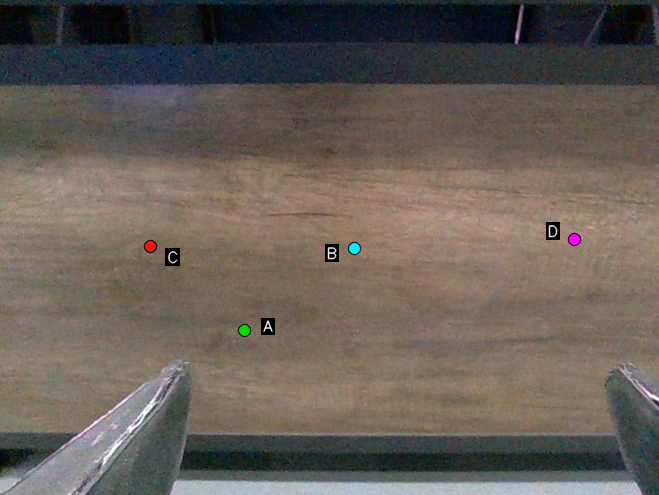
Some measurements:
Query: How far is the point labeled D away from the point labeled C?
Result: The Euclidean distance from the point labeled D to the point labeled C measures 38.3 centimetres.
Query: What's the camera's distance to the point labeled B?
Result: The depth at the point labeled B is 46.1 centimetres.
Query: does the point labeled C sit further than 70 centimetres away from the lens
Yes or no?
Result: No
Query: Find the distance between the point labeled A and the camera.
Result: The point labeled A has a depth from the camera of 51.1 centimetres.
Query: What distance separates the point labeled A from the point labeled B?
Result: The vector from the point labeled A to the point labeled B has a length of 14.4 centimetres.
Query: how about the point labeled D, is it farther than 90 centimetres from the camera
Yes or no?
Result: No
